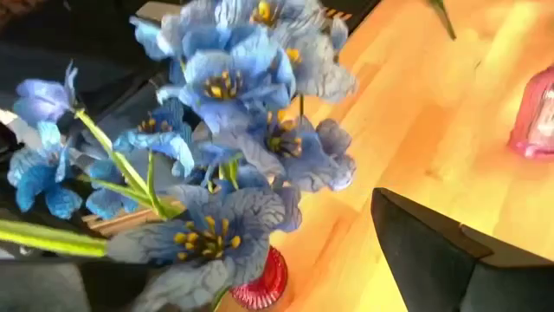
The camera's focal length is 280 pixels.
> From this vantage point, how far off is the spot at pixel (351, 39)? In inches, please.
22.3 inches
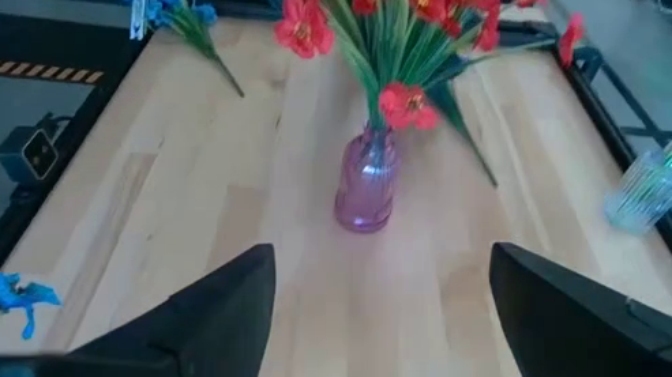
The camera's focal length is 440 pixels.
> From this vantage point, how far off is the spot at pixel (218, 177)? In inches, please.
20.9 inches
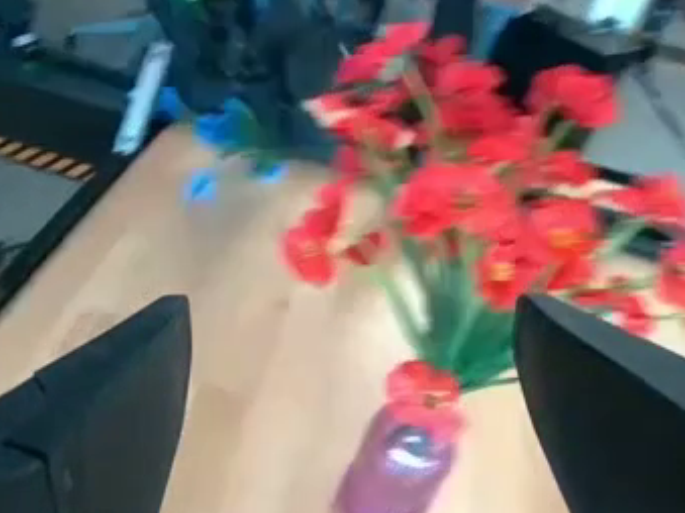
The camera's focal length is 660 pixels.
> From this vantage point, how far off is the spot at pixel (554, 33)? In inches, please.
109.0 inches
